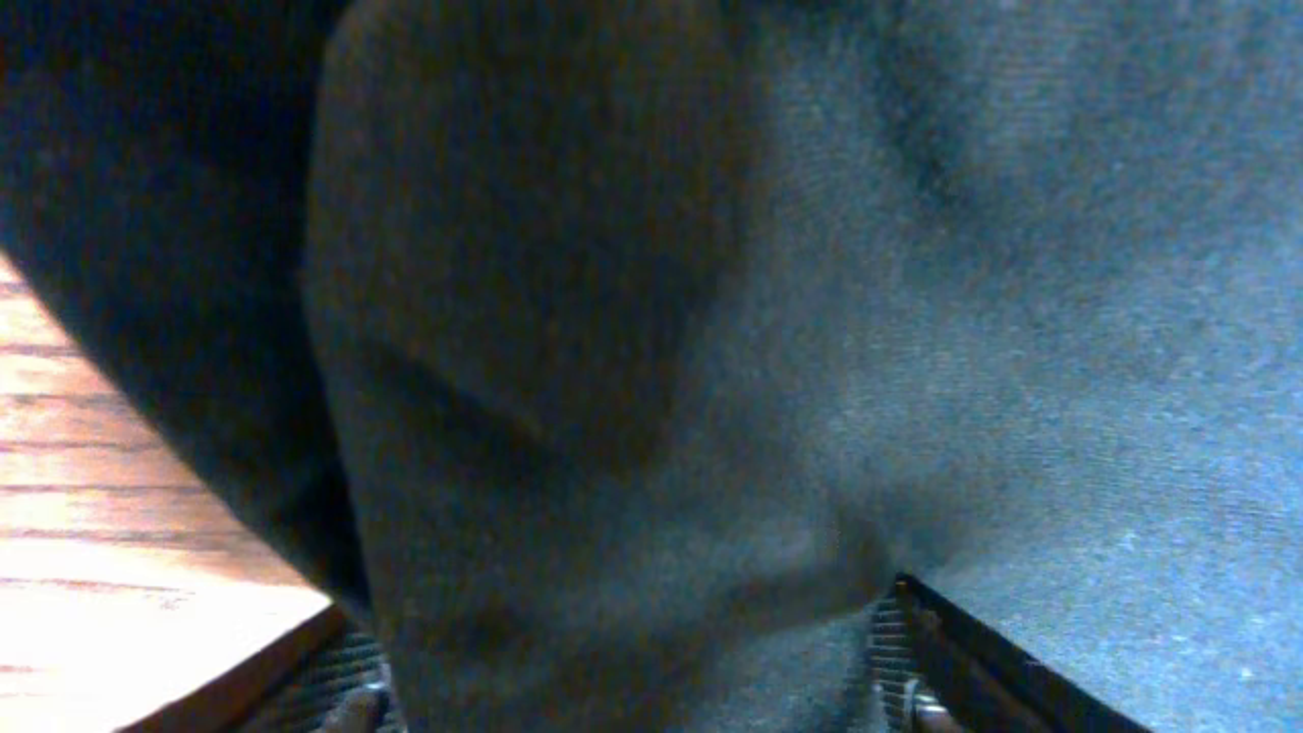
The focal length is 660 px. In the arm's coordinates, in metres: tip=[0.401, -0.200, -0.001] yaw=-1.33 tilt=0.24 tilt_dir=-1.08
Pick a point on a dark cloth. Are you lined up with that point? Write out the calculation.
Dark cloth: at (980, 349)
Going straight down, the gripper lands at: (648, 601)
Error right in the picture: about 0.041 m
Error up in the picture: about 0.038 m
Picture right, in the arm's axes = (cos(yaw), sin(yaw)) = (cos(-1.33), sin(-1.33)) = (0.238, -0.971)
Picture up, in the arm's axes = (-sin(yaw), cos(yaw)) = (0.971, 0.238)
Move = error right * picture right + error up * picture up = 0.041 * (0.238, -0.971) + 0.038 * (0.971, 0.238) = (0.047, -0.031) m
New position = tip + move = (0.401, -0.200) + (0.047, -0.031) = (0.448, -0.231) m
Length of the move = sqrt(0.047^2 + (-0.031)^2) = 0.056 m
Lined up (within 0.02 m)? 0.056 >= 0.02, so no
